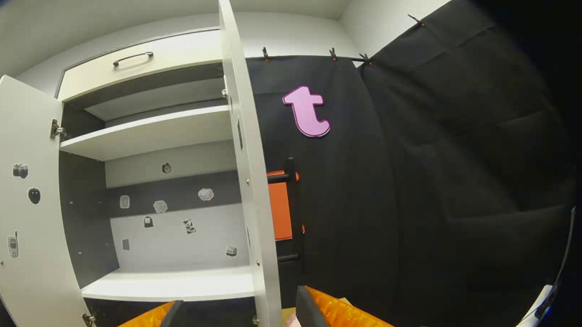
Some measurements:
Depth comparison of the spot at column 150, row 134 and the spot at column 130, row 193: the farther is the spot at column 130, row 193.
The straight-line distance between the spot at column 106, row 277 and the spot at column 77, row 283 is 84 mm.
The spot at column 177, row 169 is at a depth of 390 mm.
The distance between the lens and the spot at column 151, row 283 is 245 mm.
Looking through the camera, the spot at column 77, row 283 is about 167 mm away.
A straight line from the spot at column 150, row 134 to the spot at column 282, row 32 would be 735 mm long.
